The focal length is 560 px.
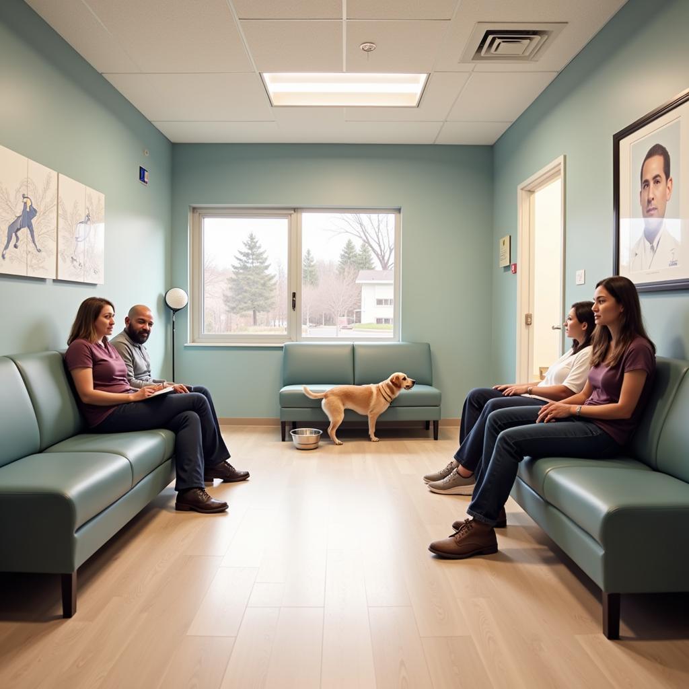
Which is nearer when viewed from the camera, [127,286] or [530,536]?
[530,536]

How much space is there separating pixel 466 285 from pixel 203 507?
335cm

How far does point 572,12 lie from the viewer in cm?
288

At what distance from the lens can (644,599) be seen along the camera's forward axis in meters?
2.01

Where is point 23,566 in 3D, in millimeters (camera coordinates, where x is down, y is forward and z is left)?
(733, 1856, 1060)

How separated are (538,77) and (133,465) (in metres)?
3.38

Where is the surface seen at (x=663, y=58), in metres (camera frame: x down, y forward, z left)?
(-1.28, 2.51, -1.42)

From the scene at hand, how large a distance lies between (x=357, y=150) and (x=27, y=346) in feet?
11.2

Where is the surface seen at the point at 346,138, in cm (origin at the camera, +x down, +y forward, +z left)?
(-184, 502, -2)

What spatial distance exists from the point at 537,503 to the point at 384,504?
903 mm

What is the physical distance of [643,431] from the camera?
2307 millimetres

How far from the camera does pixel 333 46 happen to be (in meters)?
3.27

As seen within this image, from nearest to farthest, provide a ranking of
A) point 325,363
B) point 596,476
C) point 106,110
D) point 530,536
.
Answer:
1. point 596,476
2. point 530,536
3. point 106,110
4. point 325,363

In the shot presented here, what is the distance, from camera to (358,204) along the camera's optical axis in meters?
5.23

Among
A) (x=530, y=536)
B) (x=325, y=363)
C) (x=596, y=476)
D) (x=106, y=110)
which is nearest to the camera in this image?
(x=596, y=476)

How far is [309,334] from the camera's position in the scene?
17.9 ft

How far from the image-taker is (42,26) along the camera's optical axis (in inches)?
116

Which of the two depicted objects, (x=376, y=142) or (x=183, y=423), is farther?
(x=376, y=142)

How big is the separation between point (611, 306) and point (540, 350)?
337cm

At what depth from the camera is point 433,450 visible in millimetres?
4363

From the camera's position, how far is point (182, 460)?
116 inches

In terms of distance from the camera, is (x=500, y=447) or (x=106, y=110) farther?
(x=106, y=110)

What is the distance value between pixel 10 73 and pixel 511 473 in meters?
2.95
